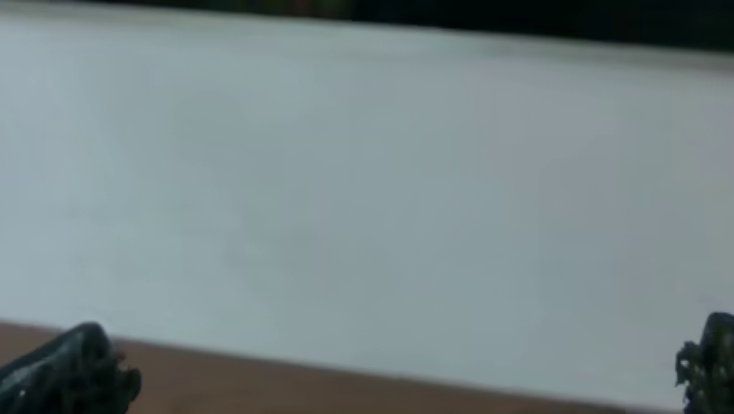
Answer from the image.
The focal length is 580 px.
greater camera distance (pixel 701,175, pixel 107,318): pixel 107,318
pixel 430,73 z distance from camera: 23.0 inches
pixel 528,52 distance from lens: 22.4 inches
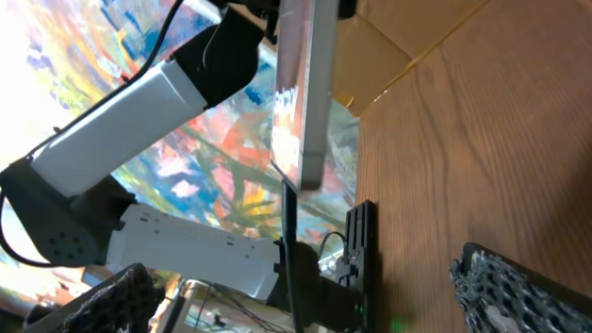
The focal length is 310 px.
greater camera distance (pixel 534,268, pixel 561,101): pixel 561,101
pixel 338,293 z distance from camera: 16.5 inches
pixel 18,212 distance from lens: 11.4 inches
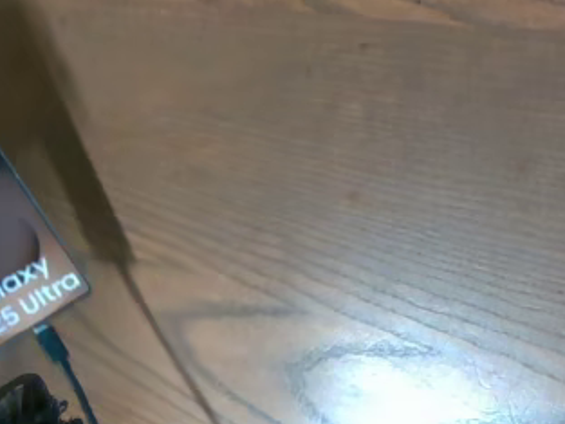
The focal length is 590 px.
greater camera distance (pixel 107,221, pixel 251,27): pixel 107,221
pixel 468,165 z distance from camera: 12.2 inches
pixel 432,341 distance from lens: 12.7 inches
